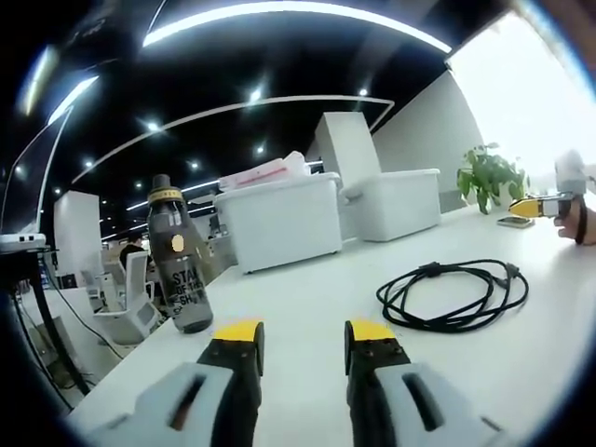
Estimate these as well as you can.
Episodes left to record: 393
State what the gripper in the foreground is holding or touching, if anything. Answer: Nothing; its jaws are empty.
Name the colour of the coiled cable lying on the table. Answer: The coiled cable is black.
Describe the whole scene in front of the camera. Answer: A white tabletop holds a dark bottle on the left, two white plastic bins towards the back and a coiled black cable on the right. A leafy green plant stands further back on the right, near another yellow-tipped gripper. The room behind has a dark ceiling with bright strip lights and small spotlights.
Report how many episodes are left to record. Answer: 393 episodes
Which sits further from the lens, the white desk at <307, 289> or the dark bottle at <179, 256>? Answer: white desk
